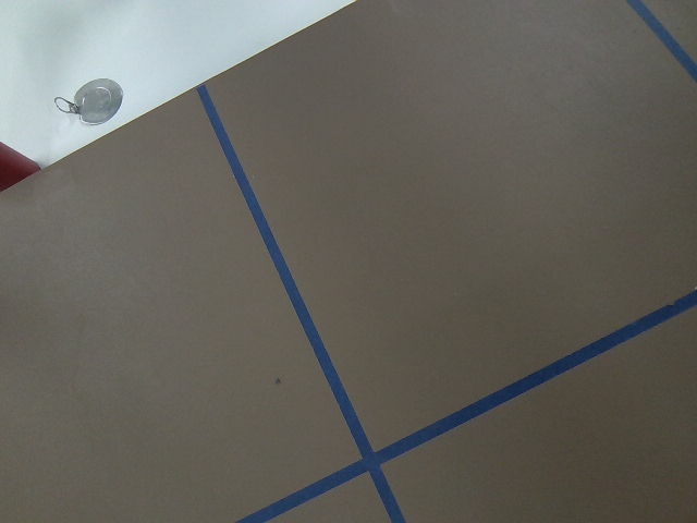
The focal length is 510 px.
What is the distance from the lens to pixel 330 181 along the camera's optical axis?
1.552 ft

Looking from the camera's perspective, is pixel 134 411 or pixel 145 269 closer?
pixel 134 411

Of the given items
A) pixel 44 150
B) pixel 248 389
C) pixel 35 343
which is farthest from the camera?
pixel 44 150

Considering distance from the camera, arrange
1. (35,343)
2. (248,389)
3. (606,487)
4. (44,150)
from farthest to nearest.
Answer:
(44,150) > (35,343) > (248,389) > (606,487)

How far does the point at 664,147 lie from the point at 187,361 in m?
0.455

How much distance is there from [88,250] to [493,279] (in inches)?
15.19

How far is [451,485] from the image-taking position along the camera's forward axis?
15.50 inches

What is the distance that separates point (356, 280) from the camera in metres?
0.446

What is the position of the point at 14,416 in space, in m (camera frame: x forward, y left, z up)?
(0.466, 0.310, -0.142)

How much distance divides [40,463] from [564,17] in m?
0.632

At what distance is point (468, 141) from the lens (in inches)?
18.14

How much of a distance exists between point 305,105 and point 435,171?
0.146 metres

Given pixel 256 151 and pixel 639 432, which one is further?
pixel 256 151

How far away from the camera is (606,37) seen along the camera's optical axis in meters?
0.463

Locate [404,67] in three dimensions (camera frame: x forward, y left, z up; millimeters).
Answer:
(490, -54, 191)

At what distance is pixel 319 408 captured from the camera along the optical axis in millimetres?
424

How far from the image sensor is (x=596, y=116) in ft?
1.466

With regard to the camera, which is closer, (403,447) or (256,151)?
(403,447)

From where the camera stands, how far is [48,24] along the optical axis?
2.254ft

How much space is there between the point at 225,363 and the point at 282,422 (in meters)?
0.073

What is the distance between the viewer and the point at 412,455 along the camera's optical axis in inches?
15.88

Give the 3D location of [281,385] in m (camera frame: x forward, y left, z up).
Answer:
(0.434, 0.058, -0.104)

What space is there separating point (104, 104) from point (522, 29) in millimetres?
500
